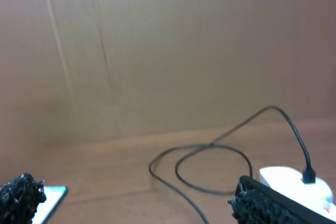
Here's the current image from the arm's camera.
Question: By how much should the gripper move forward to bring its tips level with the strip at (290,181)?
Answer: 15.4 centimeters

Question: Lateral offset direction of the strip at (290,181) relative to the TCP: left or right?
Answer: right

